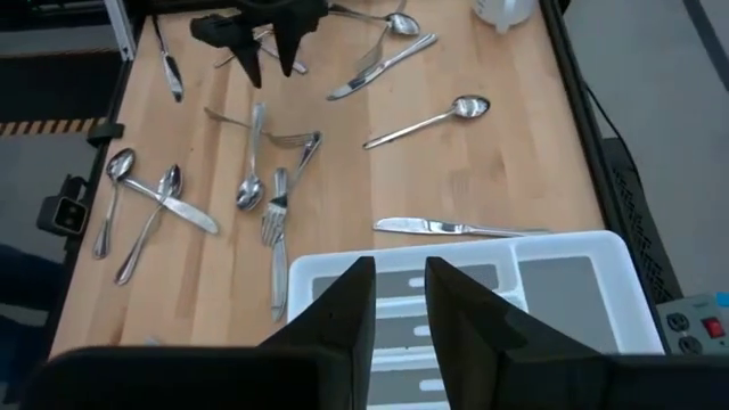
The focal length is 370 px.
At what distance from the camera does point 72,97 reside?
6.106ft

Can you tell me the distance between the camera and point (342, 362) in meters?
0.049

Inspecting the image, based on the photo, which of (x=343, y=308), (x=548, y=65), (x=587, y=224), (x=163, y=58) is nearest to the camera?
(x=343, y=308)

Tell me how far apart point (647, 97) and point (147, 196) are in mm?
1919

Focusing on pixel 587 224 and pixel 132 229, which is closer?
pixel 587 224

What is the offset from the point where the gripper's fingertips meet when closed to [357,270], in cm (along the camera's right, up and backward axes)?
(-1.2, 0.3, 1.6)

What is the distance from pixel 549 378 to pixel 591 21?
2237 millimetres

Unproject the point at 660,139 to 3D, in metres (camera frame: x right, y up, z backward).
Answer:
(1.212, 0.280, -1.495)

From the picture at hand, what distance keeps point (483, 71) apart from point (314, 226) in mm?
361

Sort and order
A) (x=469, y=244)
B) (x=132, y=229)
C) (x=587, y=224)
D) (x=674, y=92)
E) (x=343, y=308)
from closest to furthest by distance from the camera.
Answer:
1. (x=343, y=308)
2. (x=469, y=244)
3. (x=587, y=224)
4. (x=132, y=229)
5. (x=674, y=92)

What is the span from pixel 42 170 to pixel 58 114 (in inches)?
12.52

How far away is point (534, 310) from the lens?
433 millimetres

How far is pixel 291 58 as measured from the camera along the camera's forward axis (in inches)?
20.07

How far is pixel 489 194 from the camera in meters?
0.502

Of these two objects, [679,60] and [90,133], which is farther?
[679,60]

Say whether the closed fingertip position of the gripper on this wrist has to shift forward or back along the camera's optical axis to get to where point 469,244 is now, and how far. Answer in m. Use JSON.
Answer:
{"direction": "forward", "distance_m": 0.319}

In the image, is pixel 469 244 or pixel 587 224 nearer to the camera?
pixel 469 244

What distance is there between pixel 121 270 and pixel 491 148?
542 mm

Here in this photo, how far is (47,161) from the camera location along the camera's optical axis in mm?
1712

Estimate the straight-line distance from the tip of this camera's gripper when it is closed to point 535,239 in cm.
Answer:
36.9

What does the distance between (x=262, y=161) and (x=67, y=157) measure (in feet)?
5.572

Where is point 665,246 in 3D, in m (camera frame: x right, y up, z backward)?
(1.091, -0.139, -1.320)

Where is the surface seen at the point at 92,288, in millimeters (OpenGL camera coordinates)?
(-365, -109, -494)

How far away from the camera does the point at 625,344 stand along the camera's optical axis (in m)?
0.403

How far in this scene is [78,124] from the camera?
1787 mm

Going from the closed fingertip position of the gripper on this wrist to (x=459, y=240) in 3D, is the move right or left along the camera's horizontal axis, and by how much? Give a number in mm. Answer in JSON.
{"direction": "right", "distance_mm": 114}

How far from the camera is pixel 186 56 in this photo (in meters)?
0.654
